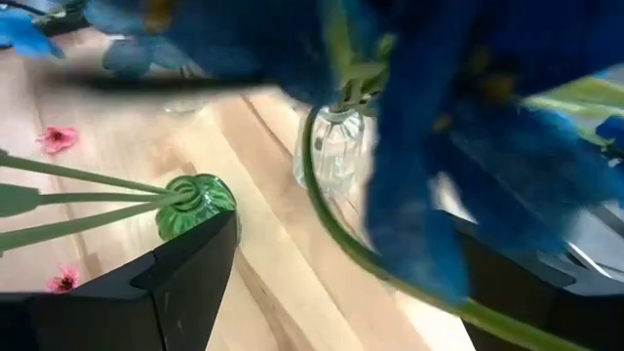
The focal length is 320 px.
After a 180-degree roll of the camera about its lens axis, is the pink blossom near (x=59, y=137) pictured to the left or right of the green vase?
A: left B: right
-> B
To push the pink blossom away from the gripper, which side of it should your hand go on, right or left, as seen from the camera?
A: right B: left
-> A
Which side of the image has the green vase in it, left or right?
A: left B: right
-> A
